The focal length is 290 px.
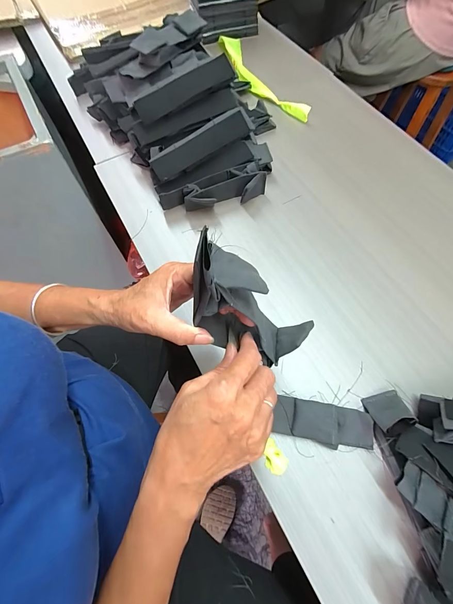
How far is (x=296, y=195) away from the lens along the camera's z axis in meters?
0.53

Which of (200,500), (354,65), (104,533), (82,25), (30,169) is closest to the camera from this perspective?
(200,500)

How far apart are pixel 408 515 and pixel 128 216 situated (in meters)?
0.59

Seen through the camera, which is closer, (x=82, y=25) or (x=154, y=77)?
(x=154, y=77)

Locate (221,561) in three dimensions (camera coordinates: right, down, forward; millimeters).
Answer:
(-8, 364, 402)

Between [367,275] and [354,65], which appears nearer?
[367,275]

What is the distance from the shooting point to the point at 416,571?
0.30 m

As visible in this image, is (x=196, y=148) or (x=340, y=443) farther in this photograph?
(x=196, y=148)

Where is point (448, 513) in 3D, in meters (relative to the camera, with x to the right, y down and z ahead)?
(0.233, 0.222, 0.301)

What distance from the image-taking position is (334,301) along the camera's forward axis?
44.9cm

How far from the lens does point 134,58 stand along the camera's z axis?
0.53m

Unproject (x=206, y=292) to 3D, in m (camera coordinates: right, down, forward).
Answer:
(-0.015, -0.007, 0.209)

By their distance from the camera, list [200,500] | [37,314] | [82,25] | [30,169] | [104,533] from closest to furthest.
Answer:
[200,500] < [104,533] < [37,314] < [30,169] < [82,25]

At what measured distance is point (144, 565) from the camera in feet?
0.66

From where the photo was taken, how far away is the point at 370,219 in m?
0.50

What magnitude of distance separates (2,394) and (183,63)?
0.59m

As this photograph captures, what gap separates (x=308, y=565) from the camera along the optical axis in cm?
31.5

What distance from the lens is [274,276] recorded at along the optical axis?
0.47m

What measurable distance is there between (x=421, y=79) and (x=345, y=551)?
4.227 ft

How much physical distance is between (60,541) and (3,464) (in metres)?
0.06

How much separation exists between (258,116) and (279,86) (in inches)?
7.52

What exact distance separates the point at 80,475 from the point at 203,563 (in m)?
0.31

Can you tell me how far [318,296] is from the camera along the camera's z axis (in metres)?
0.45
